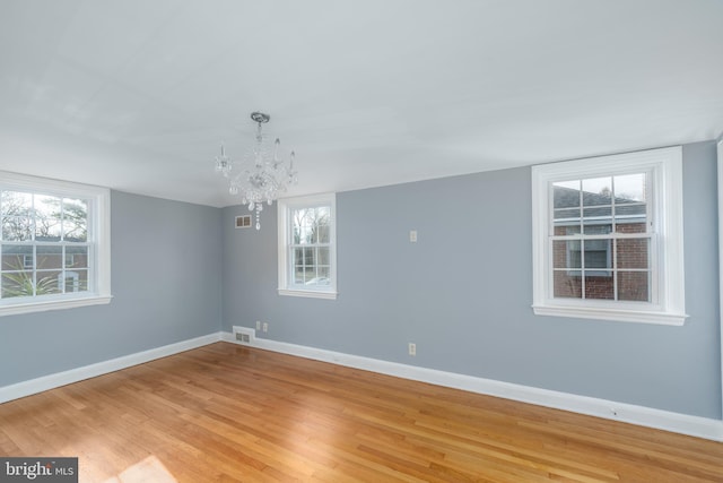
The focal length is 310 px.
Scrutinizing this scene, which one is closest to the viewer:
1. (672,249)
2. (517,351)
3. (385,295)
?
(672,249)

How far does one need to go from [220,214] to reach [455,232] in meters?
3.75

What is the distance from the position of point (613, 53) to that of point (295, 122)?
1.76 m

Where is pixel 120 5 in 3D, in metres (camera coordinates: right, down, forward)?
(-0.89, -0.87, 1.13)

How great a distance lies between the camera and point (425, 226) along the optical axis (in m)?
3.38

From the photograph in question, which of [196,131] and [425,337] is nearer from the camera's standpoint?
[196,131]

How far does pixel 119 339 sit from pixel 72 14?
12.4ft

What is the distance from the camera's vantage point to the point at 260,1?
1.14 meters

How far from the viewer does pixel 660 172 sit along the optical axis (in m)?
2.47

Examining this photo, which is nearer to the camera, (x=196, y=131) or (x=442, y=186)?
(x=196, y=131)

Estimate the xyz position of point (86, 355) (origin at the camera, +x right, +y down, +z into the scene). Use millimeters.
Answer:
(-3095, 1284, 3447)

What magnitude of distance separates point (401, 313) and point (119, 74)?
307 centimetres

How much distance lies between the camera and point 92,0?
1.11m

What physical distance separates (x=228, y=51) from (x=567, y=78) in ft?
5.54

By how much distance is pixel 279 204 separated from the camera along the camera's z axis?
4402mm

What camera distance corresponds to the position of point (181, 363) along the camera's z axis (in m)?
3.90

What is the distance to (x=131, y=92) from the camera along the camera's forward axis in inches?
67.7

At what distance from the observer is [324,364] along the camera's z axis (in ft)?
12.6

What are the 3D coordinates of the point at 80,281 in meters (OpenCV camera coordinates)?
(-3.24, 0.46, 3.54)

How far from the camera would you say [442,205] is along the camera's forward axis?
330 cm

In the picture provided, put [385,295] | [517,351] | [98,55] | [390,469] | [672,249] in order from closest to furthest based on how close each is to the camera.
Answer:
1. [98,55]
2. [390,469]
3. [672,249]
4. [517,351]
5. [385,295]

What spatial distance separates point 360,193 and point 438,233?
1088 millimetres
